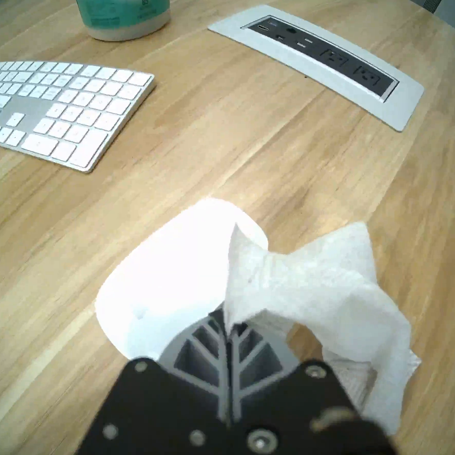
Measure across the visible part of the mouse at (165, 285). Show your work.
Real size: about 11.3 cm
Edge pixels: (105, 335), (249, 217)
Apparent size = sqrt((249 - 105)^2 + (335 - 217)^2) = 186 px
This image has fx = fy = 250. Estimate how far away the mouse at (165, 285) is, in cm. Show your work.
Distance from the camera = focal length * real size / apparent size = 250 * 11.3 / 186 = 15.2 cm
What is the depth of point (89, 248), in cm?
16.0
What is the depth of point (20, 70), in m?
0.218
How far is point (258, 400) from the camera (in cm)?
6.7
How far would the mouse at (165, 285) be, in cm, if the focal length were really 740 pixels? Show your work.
Distance from the camera = focal length * real size / apparent size = 740 * 11.3 / 186 = 45.0 cm
